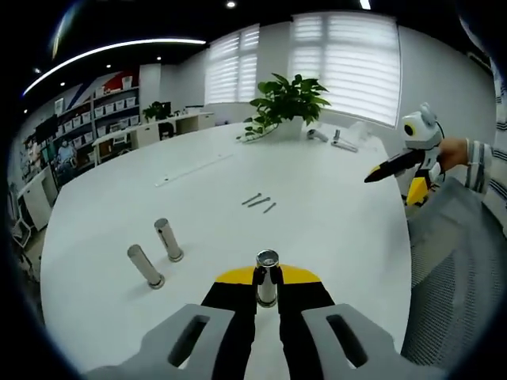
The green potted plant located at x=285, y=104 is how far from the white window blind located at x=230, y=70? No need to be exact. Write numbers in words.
Three hundred thirteen centimetres
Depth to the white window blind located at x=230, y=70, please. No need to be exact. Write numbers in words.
Two hundred eighty-one centimetres
